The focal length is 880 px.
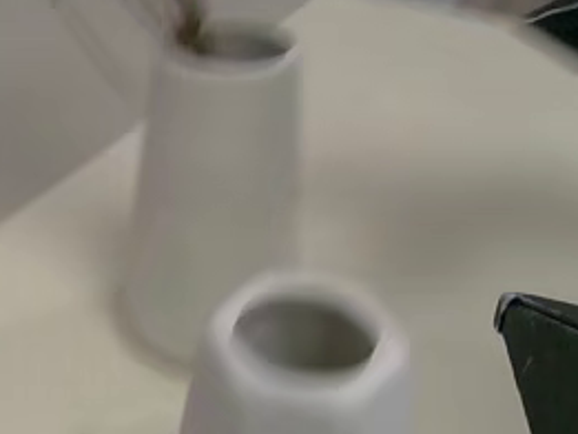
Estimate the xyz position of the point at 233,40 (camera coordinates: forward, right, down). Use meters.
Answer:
(0.350, -0.023, -0.069)

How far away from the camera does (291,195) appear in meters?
0.360

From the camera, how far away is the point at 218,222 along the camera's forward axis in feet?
1.116

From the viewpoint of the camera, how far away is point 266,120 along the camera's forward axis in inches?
12.99

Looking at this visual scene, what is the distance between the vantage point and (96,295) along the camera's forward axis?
0.410m

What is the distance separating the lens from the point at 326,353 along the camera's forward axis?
20.3 cm

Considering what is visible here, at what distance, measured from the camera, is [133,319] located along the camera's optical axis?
373 millimetres

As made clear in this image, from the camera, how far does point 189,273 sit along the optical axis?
0.348 metres

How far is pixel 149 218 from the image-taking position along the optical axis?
0.346 m

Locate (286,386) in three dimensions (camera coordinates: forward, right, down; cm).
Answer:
(17.9, -0.1, 3.5)

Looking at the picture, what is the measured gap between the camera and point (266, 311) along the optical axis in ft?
0.668
